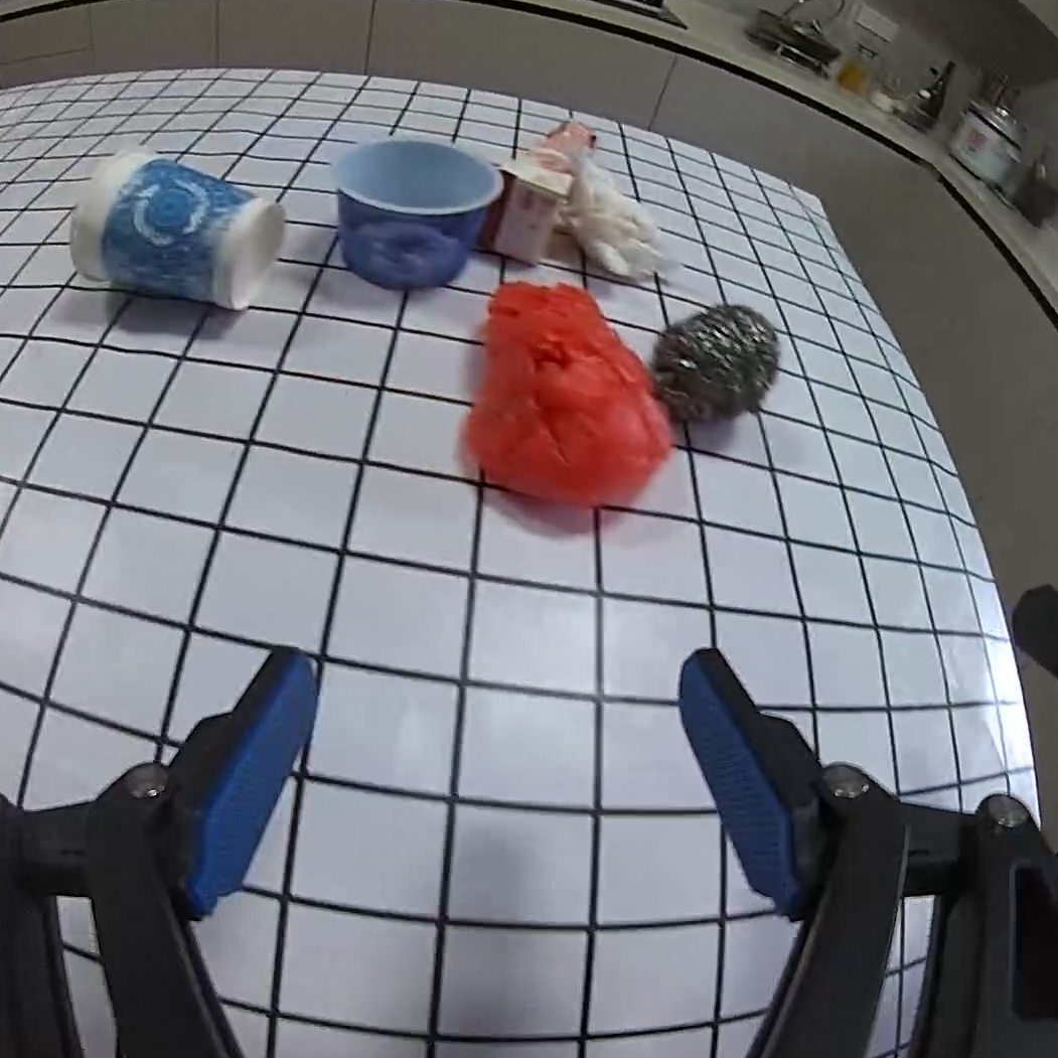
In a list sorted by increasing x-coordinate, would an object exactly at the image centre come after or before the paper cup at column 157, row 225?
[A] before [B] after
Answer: B
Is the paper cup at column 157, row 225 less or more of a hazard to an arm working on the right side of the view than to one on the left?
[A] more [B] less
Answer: B
